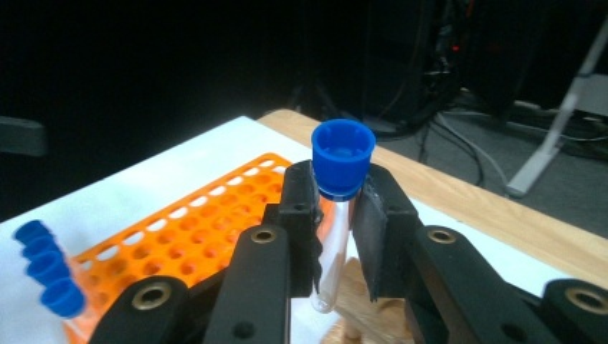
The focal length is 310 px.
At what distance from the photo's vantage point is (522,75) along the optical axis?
131.1 centimetres

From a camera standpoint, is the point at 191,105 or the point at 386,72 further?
the point at 386,72

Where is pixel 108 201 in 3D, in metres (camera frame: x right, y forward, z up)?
(-0.253, 0.402, -0.039)

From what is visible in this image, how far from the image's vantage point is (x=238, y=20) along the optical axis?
1271 mm

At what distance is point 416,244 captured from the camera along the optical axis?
68mm

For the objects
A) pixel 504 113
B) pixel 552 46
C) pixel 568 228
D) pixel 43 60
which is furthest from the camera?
pixel 552 46

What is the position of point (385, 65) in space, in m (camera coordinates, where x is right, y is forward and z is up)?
(0.379, 1.445, 0.493)

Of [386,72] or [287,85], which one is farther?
[287,85]

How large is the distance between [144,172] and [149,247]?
0.208 m

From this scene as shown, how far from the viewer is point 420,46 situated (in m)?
1.341

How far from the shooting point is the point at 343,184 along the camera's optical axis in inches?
3.19

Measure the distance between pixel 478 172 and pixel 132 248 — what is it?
147.8 cm

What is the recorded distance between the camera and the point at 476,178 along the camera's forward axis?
1379mm

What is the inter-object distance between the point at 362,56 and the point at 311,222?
141.2 cm

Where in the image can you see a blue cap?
[343, 154]

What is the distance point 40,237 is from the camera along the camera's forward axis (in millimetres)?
191

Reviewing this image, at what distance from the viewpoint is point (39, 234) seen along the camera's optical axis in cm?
19.9

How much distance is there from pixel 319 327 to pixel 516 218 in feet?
0.892
